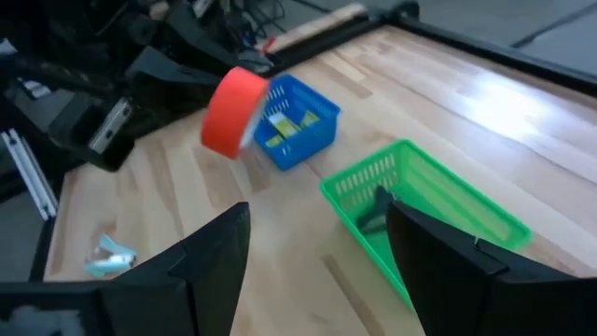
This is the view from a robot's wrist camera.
Pushing the green basket at <401, 168> leftward: does that bring it nearer the image centre?
yes

If the gripper moved sideways into the red tape roll at <235, 108>, which side of the gripper, right or left, would lead into the contact, as the camera sees it?
left

